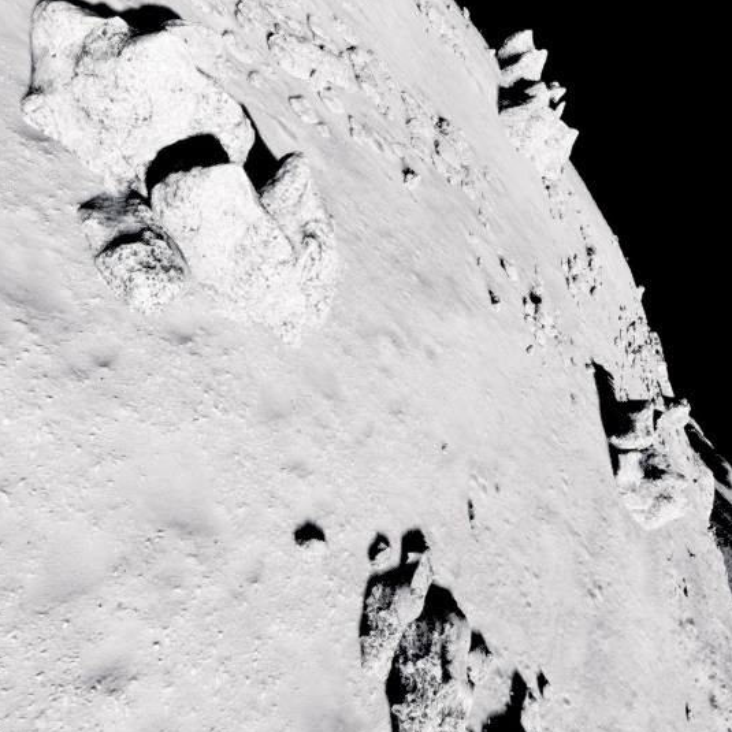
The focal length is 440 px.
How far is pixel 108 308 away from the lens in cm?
696

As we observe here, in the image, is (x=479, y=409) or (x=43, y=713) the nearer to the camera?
(x=43, y=713)

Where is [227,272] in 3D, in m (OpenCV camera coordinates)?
(-2.60, -1.73, 8.11)

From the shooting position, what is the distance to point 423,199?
17.3 metres

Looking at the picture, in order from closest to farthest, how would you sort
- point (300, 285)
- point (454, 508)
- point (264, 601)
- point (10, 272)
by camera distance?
point (10, 272) → point (264, 601) → point (300, 285) → point (454, 508)

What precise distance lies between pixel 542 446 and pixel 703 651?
16995 millimetres

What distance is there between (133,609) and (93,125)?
7875mm

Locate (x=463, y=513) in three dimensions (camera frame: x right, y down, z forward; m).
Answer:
(2.62, 4.04, 11.97)

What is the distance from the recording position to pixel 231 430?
773 cm

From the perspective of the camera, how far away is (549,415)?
19.1 meters

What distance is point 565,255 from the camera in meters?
29.6

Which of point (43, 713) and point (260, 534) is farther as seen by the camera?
point (260, 534)

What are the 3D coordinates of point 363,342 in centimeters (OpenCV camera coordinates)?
(-10, -60, 1155)

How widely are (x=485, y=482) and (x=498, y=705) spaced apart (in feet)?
17.9

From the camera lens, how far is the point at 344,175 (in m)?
14.0

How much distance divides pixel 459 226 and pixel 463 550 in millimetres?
13064

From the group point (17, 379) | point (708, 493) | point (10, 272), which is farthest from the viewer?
point (708, 493)

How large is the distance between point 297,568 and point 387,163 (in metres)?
14.2

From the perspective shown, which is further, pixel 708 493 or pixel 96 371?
pixel 708 493

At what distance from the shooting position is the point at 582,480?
19076 millimetres

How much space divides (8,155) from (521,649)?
1541cm

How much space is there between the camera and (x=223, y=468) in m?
7.34

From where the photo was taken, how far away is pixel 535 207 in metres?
27.8
